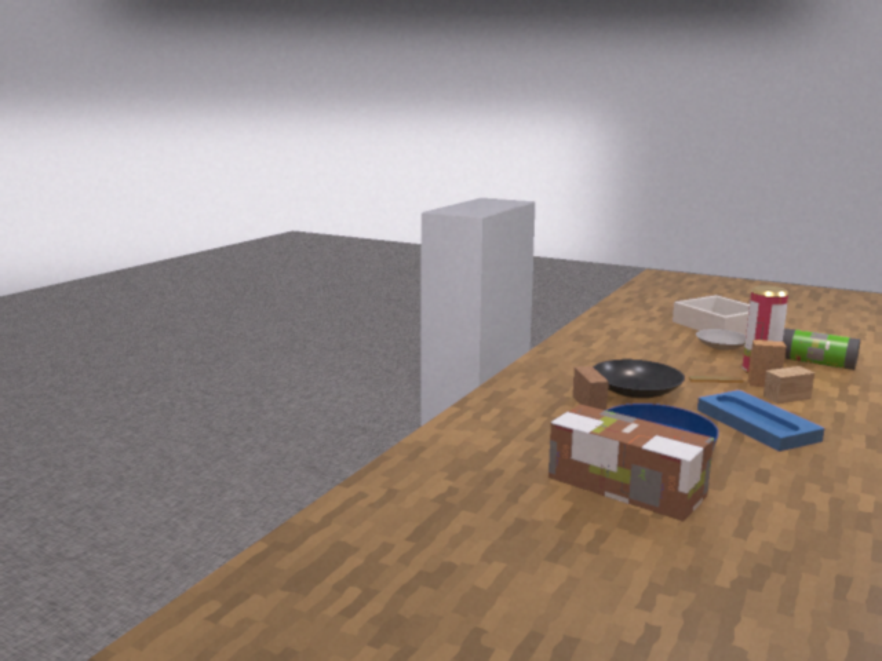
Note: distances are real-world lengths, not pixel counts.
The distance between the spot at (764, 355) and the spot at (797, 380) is 2.6 in.
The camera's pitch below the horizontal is 17 degrees.
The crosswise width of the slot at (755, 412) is 1.3 in.
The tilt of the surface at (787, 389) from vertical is 0 degrees.
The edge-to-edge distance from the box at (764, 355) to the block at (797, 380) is 0.7 in.
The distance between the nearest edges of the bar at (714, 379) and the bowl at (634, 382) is 1.6 in.
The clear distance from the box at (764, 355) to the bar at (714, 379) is 0.3 in.
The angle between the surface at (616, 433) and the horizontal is 2 degrees.
